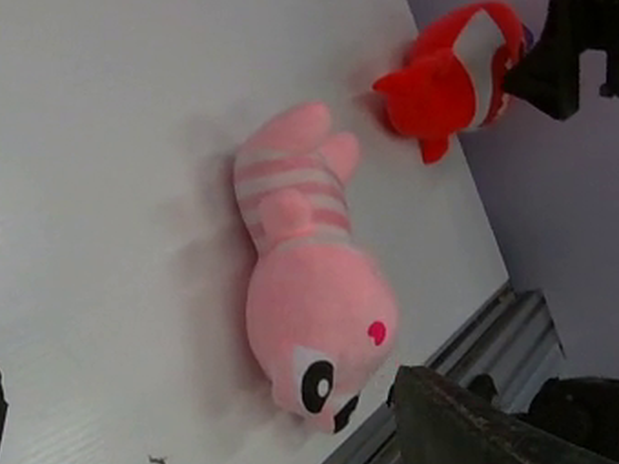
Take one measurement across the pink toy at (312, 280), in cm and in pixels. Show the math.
Real size ≈ 19.2 cm
Edge pixels: (274, 118), (347, 425)
Size in pixels = √((347 − 274)² + (425 − 118)²) = 316 px
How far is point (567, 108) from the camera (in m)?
0.548
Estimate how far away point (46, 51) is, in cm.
38.6
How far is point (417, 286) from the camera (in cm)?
62.2
